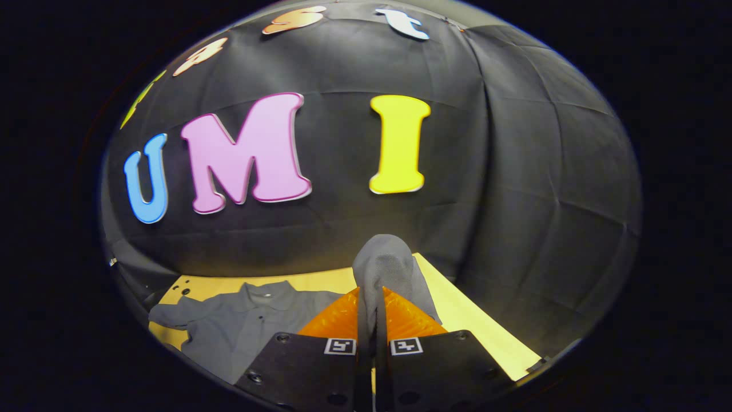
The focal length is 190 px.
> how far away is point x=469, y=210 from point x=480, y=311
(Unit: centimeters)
About 41.2 cm.
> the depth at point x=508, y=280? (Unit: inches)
About 18.3 in.
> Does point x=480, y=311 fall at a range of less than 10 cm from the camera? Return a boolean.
False
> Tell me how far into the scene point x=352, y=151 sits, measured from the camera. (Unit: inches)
About 17.6 in.
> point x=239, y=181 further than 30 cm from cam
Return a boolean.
True
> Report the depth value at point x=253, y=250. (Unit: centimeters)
About 49.4 cm.
